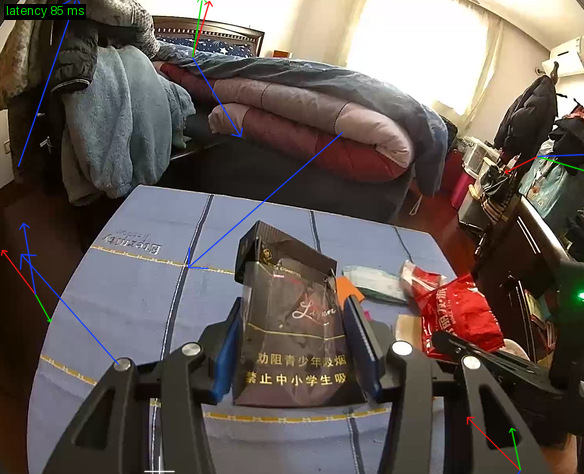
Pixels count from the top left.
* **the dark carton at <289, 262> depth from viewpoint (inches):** 5.0
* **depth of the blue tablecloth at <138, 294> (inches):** 8.6
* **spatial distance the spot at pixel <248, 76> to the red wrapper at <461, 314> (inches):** 27.7
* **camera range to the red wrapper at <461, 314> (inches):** 7.6
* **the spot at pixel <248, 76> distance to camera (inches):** 22.2
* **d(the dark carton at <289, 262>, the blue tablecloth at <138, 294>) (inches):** 7.6
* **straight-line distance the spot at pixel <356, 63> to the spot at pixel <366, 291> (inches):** 125.9
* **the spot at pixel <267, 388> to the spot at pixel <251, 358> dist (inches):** 0.5
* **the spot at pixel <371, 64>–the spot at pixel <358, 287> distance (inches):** 123.8
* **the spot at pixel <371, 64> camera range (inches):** 92.7
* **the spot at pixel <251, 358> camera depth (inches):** 3.3
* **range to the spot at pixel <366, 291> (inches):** 11.3
